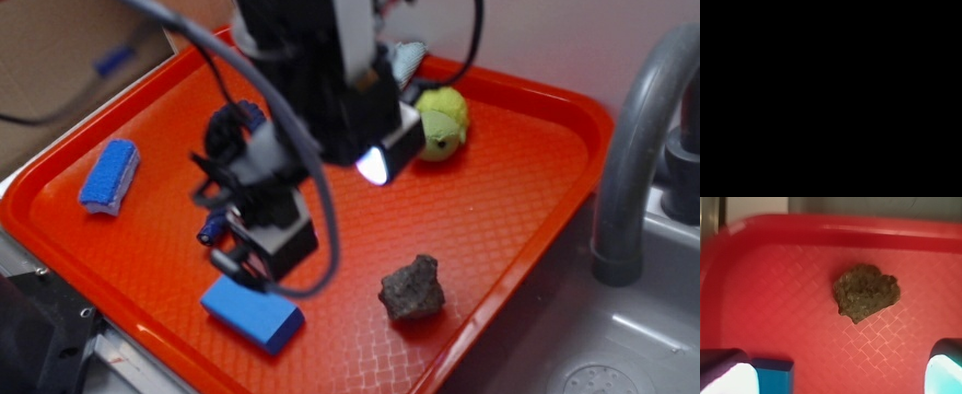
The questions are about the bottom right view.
**Question:** What's the distance from my viewpoint to the rock at (865,292) in m? Number only.
**Answer:** 0.135

**Question:** camera distance: the spot at pixel (782,364) less than the spot at pixel (855,278)?
**Answer:** no

**Question:** The rock at (865,292) to the spot at pixel (910,352), how far in m? Number only.
**Answer:** 0.072

